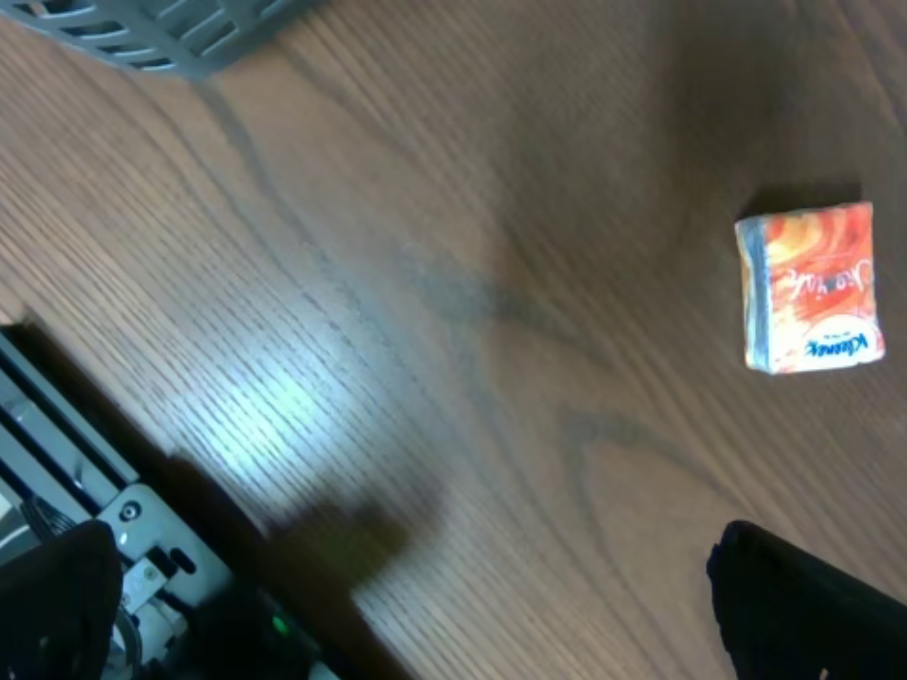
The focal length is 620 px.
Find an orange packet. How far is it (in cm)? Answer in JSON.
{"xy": [807, 249], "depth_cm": 26.9}
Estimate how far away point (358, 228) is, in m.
0.311
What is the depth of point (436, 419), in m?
0.316
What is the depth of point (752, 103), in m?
0.297
